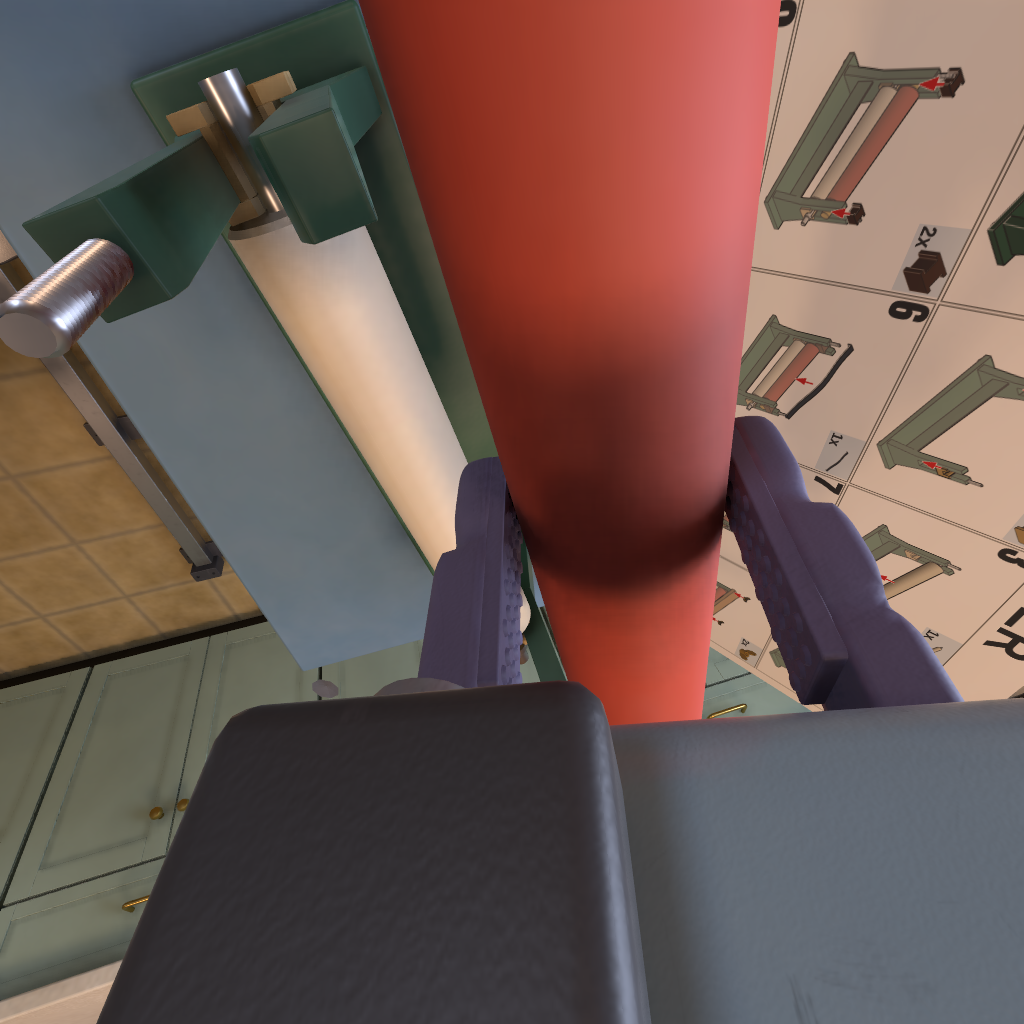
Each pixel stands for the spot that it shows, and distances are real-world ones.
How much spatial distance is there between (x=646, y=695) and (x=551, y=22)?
0.129 metres

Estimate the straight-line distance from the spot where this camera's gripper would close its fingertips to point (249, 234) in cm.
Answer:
12.2

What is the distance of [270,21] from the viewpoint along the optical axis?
0.222m

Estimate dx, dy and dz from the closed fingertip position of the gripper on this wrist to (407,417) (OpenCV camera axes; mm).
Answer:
(-45, -32, 92)

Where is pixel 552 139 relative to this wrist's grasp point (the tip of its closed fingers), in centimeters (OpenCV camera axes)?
(0.2, -2.7, -7.1)

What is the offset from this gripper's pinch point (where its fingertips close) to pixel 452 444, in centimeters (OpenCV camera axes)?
(-2.9, -2.4, 11.9)

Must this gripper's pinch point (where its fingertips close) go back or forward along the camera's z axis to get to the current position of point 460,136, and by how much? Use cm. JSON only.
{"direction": "back", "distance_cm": 6.9}

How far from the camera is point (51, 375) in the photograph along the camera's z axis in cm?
106.1

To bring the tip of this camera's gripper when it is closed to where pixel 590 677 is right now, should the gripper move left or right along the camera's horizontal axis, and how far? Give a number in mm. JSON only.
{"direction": "right", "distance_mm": 19}

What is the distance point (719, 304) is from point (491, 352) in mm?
30

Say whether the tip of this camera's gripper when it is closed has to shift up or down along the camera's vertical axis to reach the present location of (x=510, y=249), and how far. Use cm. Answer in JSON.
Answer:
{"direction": "up", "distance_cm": 2.2}

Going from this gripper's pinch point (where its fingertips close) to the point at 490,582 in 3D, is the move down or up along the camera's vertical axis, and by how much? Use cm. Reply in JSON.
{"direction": "down", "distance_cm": 2.0}

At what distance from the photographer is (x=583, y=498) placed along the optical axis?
81 millimetres

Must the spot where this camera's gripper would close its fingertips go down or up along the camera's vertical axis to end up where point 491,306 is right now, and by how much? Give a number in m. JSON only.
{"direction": "up", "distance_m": 0.018}

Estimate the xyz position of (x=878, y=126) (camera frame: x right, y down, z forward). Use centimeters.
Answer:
(14.6, -15.4, 20.0)

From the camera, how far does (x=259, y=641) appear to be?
1.523 meters

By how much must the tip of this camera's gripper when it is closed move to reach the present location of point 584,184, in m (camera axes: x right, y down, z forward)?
(0.006, -0.025, -0.069)

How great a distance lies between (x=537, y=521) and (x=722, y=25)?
68mm

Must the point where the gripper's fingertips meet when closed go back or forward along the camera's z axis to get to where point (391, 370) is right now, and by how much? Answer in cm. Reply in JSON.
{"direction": "forward", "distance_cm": 7.8}

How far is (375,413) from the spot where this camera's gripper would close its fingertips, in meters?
0.108
